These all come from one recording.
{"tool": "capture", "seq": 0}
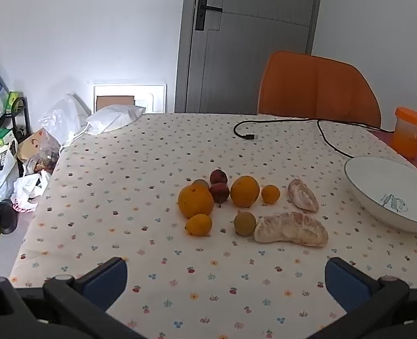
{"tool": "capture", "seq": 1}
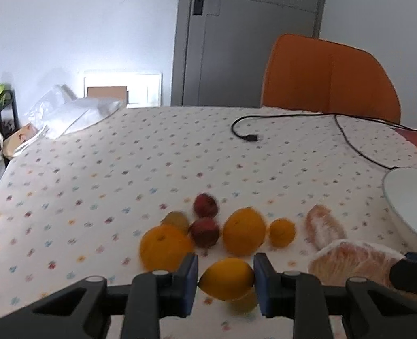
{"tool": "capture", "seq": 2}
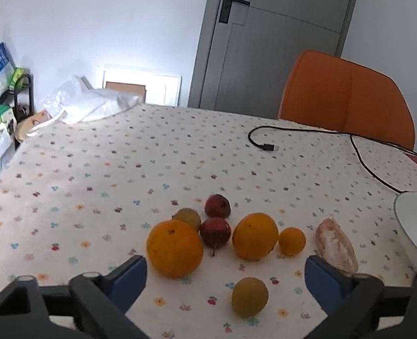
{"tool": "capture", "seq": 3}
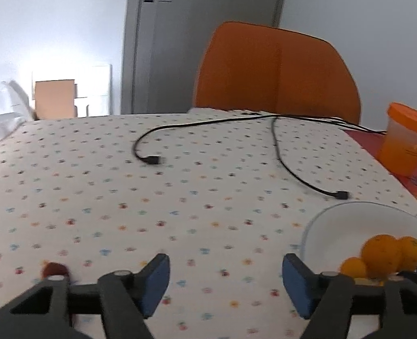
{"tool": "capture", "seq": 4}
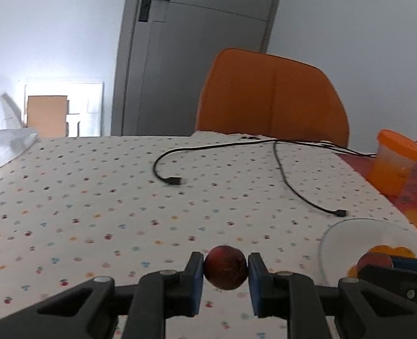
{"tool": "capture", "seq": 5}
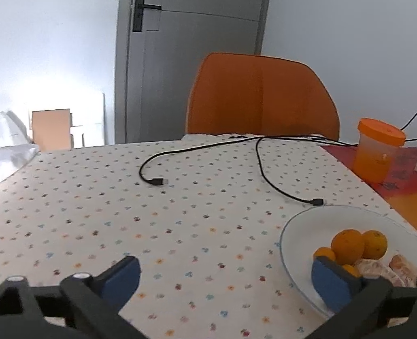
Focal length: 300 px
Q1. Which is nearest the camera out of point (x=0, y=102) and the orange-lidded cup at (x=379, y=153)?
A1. orange-lidded cup at (x=379, y=153)

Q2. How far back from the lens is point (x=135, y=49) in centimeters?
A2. 156.5

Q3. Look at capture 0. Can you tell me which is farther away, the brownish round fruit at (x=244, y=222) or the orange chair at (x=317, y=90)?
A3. orange chair

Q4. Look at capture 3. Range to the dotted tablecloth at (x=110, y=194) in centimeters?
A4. 31.1

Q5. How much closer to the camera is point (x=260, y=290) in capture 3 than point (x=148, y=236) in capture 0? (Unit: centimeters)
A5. 8.8

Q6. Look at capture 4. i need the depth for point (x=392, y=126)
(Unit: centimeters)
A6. 96.2

